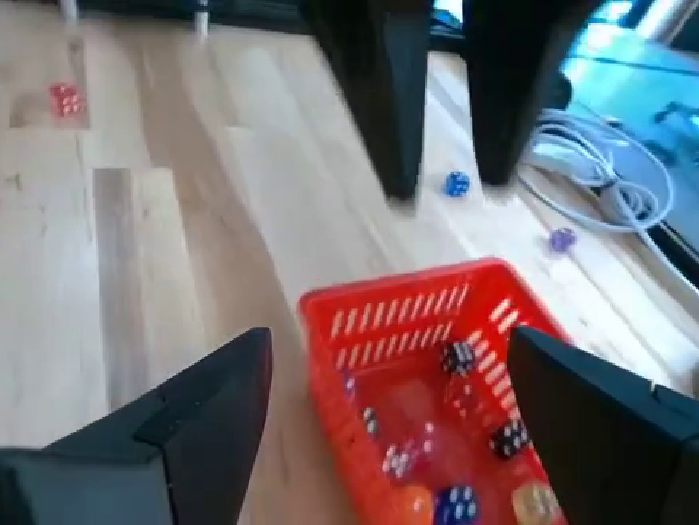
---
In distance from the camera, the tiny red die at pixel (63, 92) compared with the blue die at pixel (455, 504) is farther.
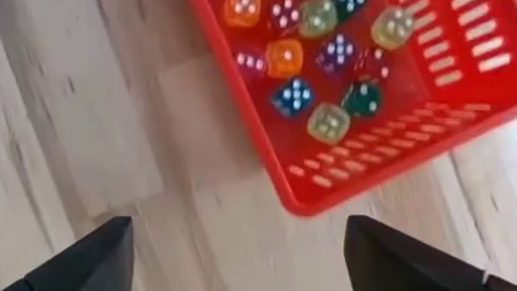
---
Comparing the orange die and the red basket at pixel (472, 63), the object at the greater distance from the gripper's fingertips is the red basket.
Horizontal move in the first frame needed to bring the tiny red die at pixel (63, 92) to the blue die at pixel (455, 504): right.
